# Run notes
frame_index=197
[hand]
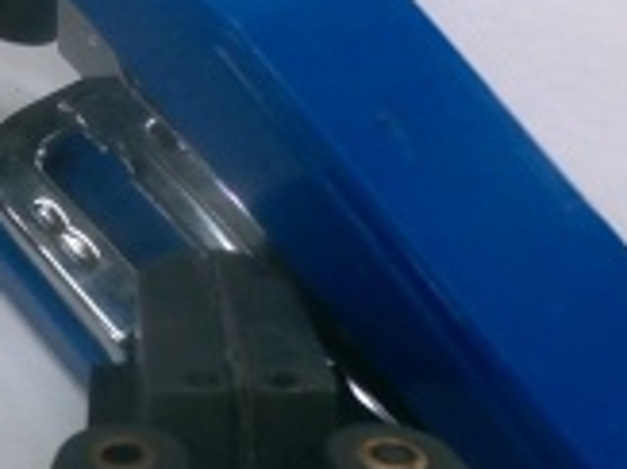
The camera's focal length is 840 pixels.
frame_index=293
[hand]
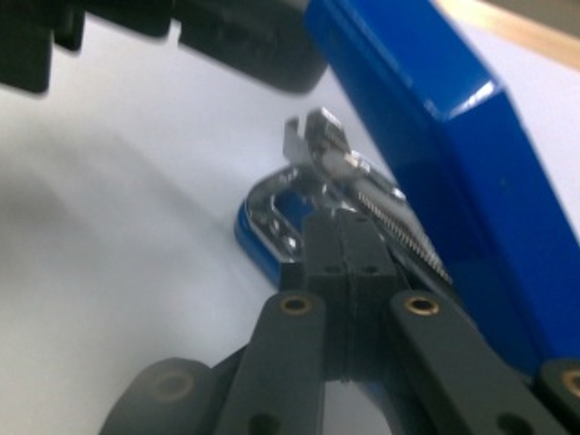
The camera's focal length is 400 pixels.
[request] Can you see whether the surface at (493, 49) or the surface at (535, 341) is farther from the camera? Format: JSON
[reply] {"answer": "surface at (493, 49)"}
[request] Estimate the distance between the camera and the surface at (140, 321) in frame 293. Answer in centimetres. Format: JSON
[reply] {"answer_cm": 12.4}
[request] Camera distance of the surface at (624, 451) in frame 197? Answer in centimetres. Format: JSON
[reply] {"answer_cm": 8.3}
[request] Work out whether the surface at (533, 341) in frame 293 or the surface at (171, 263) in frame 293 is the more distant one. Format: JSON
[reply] {"answer": "surface at (171, 263) in frame 293"}
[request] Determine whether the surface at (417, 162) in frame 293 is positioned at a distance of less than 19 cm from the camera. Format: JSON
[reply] {"answer": true}
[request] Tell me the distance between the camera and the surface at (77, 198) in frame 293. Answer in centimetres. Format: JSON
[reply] {"answer_cm": 15.6}
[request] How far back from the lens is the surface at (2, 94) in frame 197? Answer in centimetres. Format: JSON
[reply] {"answer_cm": 15.4}
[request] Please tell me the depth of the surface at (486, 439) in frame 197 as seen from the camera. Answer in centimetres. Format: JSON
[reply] {"answer_cm": 8.6}
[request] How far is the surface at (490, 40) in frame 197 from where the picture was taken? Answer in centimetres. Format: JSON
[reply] {"answer_cm": 18.7}
